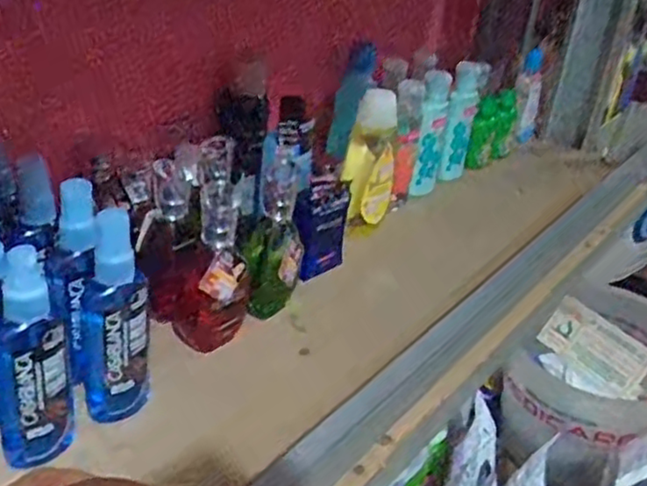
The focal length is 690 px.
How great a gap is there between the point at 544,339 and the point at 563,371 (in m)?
0.06

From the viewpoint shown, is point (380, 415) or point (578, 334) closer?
point (380, 415)

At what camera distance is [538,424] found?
928 mm

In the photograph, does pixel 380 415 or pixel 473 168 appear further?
pixel 473 168

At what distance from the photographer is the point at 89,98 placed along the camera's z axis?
53.3 cm

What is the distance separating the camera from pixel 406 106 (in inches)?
28.27

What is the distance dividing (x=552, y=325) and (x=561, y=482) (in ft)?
0.75

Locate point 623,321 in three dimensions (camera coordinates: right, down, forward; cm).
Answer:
(42.7, 11.2, 98.6)

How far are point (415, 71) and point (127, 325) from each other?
0.43 metres

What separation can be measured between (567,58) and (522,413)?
478mm

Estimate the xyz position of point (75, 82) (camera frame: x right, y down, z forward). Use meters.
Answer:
(-0.189, -0.122, 0.529)

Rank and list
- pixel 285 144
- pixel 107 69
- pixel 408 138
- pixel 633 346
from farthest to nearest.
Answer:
1. pixel 633 346
2. pixel 408 138
3. pixel 285 144
4. pixel 107 69

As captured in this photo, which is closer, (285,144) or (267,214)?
(267,214)

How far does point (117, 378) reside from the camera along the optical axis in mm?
431

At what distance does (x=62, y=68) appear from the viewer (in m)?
0.53

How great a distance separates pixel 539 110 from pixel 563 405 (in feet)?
1.25

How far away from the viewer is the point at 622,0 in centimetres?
82.1

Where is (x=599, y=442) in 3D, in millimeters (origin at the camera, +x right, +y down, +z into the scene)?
(346, 251, 871)

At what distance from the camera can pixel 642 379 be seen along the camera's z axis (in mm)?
989

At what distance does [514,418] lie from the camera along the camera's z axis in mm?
975

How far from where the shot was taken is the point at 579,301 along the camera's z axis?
39.91 inches

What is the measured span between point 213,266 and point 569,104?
60.9cm

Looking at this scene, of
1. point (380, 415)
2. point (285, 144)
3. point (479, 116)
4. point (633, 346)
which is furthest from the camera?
point (633, 346)
